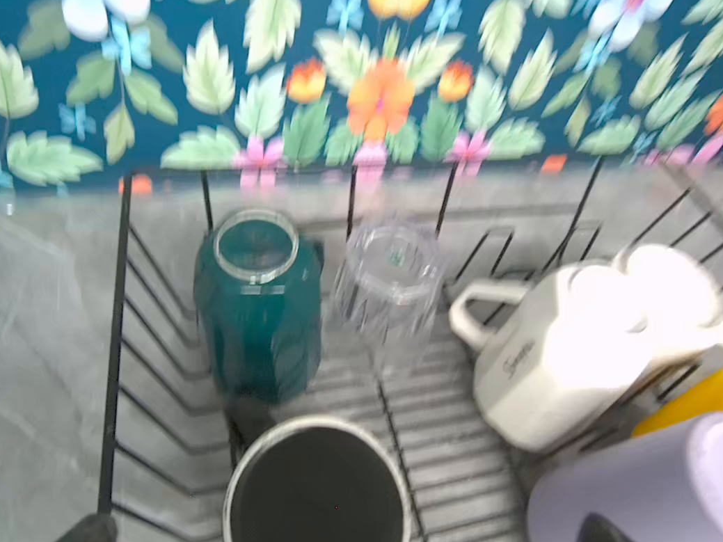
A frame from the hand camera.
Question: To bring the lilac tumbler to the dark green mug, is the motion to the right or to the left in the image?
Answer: Left

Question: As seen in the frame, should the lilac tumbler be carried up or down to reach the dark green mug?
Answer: Up

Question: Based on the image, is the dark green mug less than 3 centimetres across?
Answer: No

